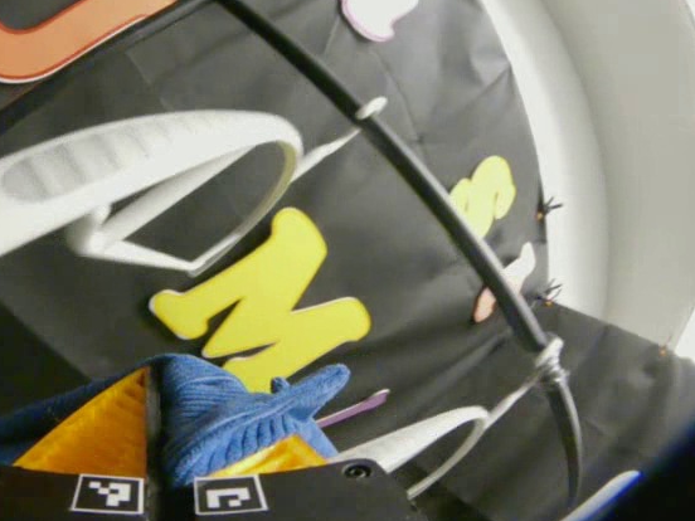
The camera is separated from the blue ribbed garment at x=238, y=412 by 0.105 m.
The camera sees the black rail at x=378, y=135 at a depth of 0.244 m.
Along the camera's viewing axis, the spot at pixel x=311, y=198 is 0.588 m out.
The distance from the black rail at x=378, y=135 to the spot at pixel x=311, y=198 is 0.353 m.
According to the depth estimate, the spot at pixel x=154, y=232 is 0.476 m from the camera.
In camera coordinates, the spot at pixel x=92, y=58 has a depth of 0.191 m.
